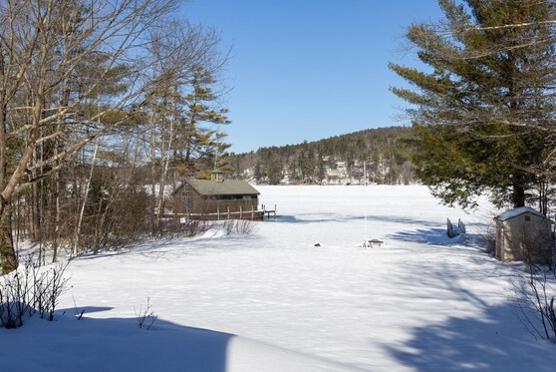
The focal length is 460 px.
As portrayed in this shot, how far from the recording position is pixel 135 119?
43.2ft

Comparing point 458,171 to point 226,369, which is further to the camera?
point 458,171

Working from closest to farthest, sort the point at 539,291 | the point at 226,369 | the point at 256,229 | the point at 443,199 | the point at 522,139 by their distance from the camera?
the point at 226,369, the point at 539,291, the point at 522,139, the point at 443,199, the point at 256,229

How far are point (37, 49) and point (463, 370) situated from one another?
11.7 meters

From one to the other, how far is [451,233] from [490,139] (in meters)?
11.2

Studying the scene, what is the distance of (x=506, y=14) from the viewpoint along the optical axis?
12108 mm

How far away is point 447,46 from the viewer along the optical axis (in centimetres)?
1506

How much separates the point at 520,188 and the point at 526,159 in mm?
1581

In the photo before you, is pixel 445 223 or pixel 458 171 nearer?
pixel 458 171

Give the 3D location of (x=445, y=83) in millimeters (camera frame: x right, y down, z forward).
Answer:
(5966, -3655, 16645)

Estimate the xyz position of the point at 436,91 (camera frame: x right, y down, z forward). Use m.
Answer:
(5.79, -3.45, 17.05)

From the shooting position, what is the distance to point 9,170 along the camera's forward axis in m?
18.6

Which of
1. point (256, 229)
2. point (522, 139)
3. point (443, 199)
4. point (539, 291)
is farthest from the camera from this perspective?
point (256, 229)

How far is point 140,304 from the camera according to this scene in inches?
311

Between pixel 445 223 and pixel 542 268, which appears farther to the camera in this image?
pixel 445 223

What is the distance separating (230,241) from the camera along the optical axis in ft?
69.2

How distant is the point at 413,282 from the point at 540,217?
190 inches

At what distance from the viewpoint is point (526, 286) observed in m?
10.1

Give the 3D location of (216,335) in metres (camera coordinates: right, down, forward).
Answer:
(-0.63, 1.53, 4.79)

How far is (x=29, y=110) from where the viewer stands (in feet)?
46.5

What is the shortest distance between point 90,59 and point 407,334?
417 inches

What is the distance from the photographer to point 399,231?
28064 mm

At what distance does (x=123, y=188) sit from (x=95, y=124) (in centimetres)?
660
